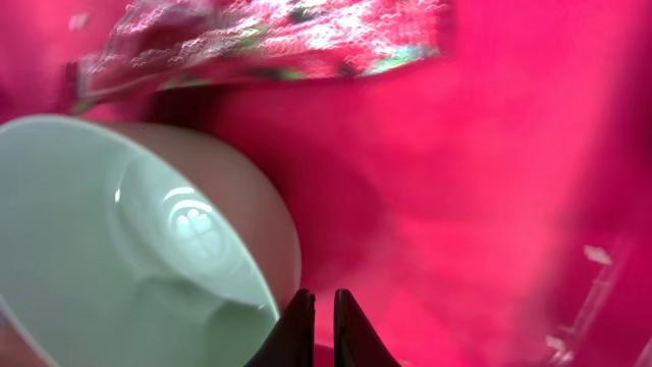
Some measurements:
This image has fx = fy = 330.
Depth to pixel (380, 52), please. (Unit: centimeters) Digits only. 10.2
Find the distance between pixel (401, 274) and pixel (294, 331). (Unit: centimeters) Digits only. 7.2
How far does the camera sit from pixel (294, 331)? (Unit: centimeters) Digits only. 6.7
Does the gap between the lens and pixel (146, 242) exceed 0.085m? yep
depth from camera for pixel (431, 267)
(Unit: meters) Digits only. 0.125
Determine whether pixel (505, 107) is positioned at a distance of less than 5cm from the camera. nope
